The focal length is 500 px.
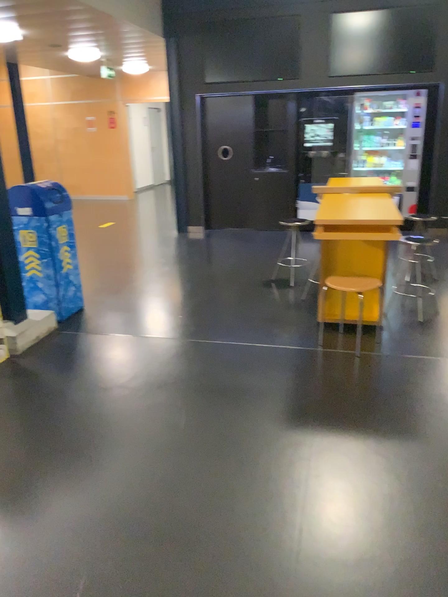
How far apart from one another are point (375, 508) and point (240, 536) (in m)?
0.55

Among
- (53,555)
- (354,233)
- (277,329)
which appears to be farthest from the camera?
(277,329)

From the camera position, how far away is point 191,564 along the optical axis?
5.66 feet

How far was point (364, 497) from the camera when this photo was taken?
6.59 ft

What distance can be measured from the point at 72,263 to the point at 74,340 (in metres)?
0.71

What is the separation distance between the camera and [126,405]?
2721 mm

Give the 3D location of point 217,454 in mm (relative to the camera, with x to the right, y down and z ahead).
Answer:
(-28, 752, 2291)

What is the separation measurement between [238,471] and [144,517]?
455 millimetres

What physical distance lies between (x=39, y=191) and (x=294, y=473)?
282 centimetres

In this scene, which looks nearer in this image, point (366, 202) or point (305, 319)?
point (366, 202)

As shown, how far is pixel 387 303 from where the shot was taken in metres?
3.81

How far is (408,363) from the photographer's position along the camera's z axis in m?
3.12

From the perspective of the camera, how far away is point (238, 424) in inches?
99.1

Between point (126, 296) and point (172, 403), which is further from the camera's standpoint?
point (126, 296)

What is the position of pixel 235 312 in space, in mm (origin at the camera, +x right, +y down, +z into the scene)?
(103, 167, 4023)

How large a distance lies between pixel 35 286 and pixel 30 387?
1.09 metres

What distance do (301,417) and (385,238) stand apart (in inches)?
54.4

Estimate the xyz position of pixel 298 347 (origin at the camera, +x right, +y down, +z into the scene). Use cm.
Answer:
(51, 38, 337)

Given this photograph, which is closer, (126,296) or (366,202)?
(366,202)

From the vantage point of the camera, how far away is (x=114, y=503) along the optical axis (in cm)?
201

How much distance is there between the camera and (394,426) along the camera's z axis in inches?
97.6

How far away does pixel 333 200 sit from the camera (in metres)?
3.42

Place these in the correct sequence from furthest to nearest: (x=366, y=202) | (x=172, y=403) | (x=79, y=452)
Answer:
(x=366, y=202) > (x=172, y=403) > (x=79, y=452)
